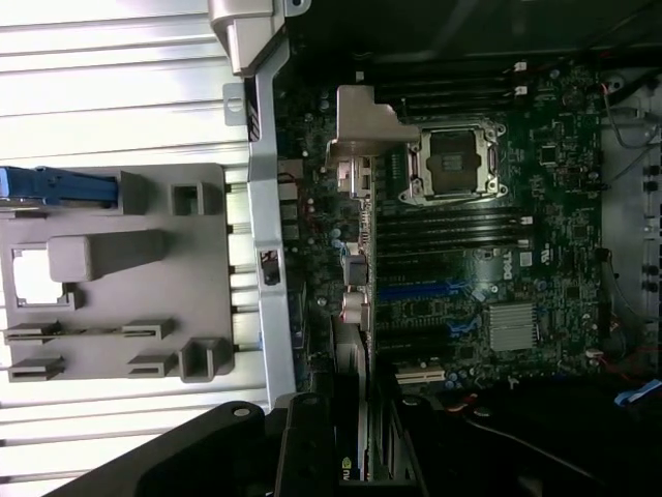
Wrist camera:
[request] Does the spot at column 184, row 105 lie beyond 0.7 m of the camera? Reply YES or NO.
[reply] NO
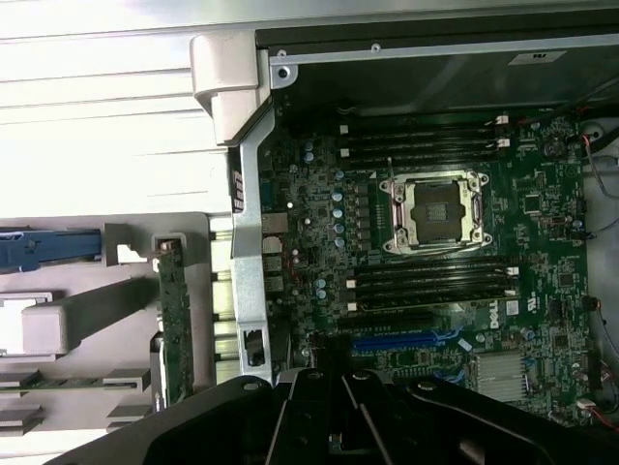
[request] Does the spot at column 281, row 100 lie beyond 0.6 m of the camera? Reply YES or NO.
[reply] NO
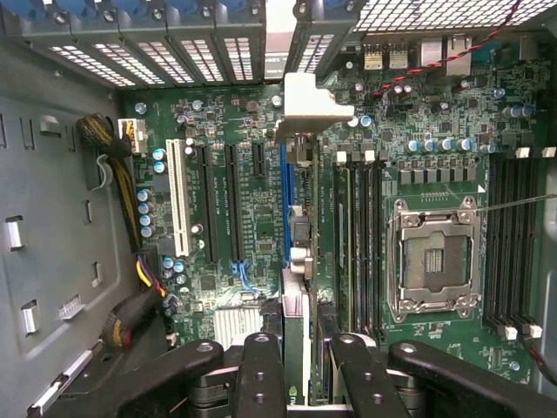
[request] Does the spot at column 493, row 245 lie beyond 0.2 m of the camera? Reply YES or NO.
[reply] YES
